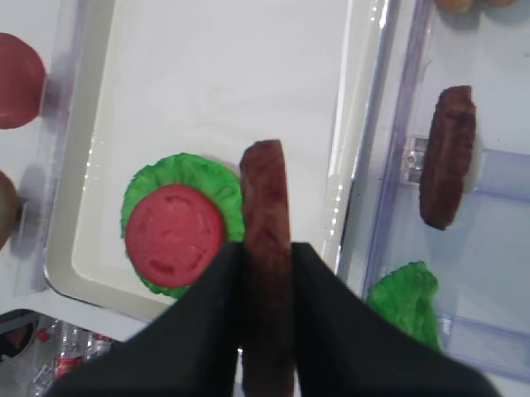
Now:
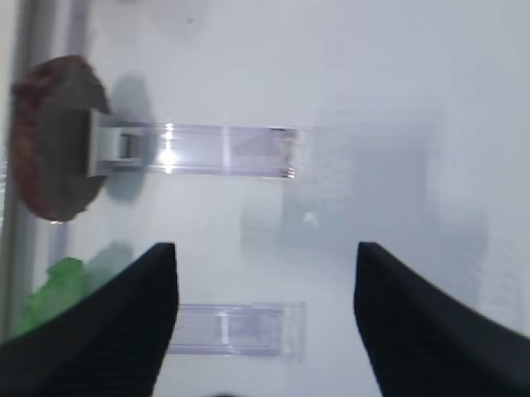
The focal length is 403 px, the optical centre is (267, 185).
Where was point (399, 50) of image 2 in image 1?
out of view
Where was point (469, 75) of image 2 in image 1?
out of view
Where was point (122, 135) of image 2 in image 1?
[480, 159]
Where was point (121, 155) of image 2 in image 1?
[477, 178]
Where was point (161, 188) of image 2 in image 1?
[481, 211]
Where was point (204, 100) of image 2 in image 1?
out of view
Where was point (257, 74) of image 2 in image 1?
out of view
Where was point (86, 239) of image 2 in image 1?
[400, 245]
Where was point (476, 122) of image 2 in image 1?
out of view
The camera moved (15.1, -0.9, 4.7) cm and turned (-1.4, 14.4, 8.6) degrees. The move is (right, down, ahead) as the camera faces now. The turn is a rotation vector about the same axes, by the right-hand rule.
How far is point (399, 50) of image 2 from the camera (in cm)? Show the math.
In image 1: out of view, so can't triangulate
Estimated depth ≈ 27.7 cm
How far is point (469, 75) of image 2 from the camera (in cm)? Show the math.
In image 1: out of view, so can't triangulate
Estimated depth ≈ 27.7 cm
